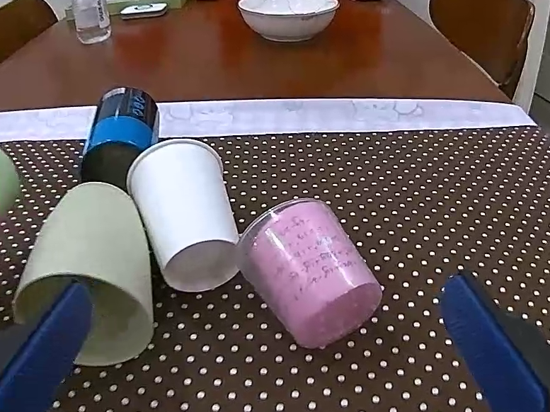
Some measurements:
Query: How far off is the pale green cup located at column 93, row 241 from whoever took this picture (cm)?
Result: About 21.6 cm
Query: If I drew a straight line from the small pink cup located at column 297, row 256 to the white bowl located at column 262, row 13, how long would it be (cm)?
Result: About 50.3 cm
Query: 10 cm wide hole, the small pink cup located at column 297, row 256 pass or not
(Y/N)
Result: Y
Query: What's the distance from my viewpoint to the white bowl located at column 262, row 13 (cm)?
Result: About 65.0 cm
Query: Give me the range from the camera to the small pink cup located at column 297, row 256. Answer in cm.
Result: About 22.7 cm
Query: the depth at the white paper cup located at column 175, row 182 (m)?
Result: About 0.278 m
